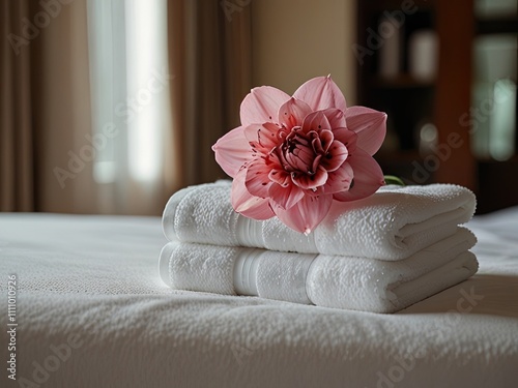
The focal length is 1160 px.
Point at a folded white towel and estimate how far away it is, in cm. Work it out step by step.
Pixel: (321, 274)
Endpoints: (160, 271), (470, 274)
Span in the image = √((470 − 160)² + (274 − 271)²) = 310 px
Physical span ≈ 32.5 cm
Depth = focal length × physical span ÷ span in the image = 1160 × 32.5 ÷ 310 = 121.6 cm
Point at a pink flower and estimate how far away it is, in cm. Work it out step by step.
Pixel: (301, 153)
Endpoints: (227, 172), (384, 130)
Span in the image = √((384 − 227)² + (172 − 130)²) = 163 px
Physical span ≈ 16.6 cm
Depth = focal length × physical span ÷ span in the image = 1160 × 16.6 ÷ 163 = 118.1 cm
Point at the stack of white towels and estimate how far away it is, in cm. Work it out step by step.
Pixel: (331, 256)
Endpoints: (163, 249), (473, 243)
Span in the image = √((473 − 163)² + (249 − 243)²) = 310 px
Physical span ≈ 32.5 cm
Depth = focal length × physical span ÷ span in the image = 1160 × 32.5 ÷ 310 = 121.6 cm
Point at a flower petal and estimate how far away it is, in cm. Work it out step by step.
Pixel: (305, 213)
Endpoints: (281, 220), (332, 203)
Span in the image = √((332 − 281)² + (220 − 203)²) = 54 px
Physical span ≈ 5.4 cm
Depth = focal length × physical span ÷ span in the image = 1160 × 5.4 ÷ 54 = 116.0 cm
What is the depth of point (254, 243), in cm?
123.8
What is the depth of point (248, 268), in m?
1.238
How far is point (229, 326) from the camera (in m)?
1.124
